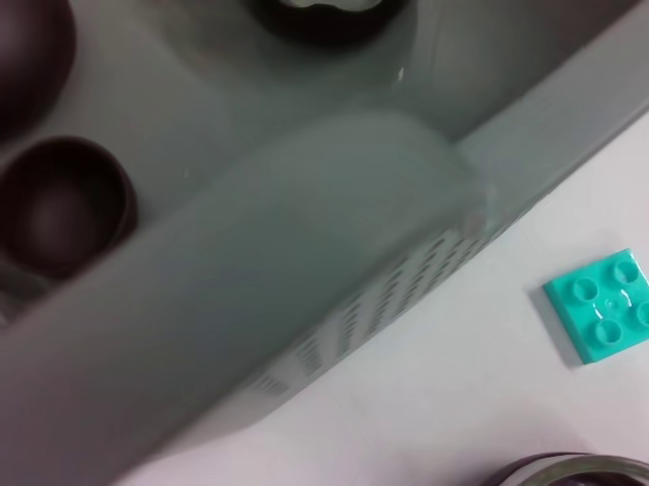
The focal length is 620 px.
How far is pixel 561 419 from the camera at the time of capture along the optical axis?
214 millimetres

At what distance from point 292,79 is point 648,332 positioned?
161 mm

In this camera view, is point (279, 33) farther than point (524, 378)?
Yes

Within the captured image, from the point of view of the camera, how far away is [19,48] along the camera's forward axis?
0.229 metres

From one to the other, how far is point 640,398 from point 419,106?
13.2 cm

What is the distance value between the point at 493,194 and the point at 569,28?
0.703 feet

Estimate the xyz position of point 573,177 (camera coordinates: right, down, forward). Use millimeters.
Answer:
(96, -26, 235)

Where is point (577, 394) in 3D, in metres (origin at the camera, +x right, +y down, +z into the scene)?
(0.090, 0.051, 0.216)

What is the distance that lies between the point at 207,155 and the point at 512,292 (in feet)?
0.414

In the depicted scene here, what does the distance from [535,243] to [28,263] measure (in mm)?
183

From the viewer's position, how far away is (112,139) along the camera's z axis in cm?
24.4

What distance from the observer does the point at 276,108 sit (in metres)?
0.246

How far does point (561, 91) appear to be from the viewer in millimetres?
72

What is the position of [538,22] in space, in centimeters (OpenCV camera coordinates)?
(8.9, -9.1, 25.2)

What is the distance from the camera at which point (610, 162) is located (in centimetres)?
23.7

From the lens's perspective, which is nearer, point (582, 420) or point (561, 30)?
point (582, 420)

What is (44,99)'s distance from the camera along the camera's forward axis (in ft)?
0.791

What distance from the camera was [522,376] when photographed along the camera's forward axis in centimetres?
21.7

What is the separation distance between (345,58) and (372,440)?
0.487 feet

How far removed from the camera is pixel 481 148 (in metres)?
0.070

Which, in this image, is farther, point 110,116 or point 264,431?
point 110,116
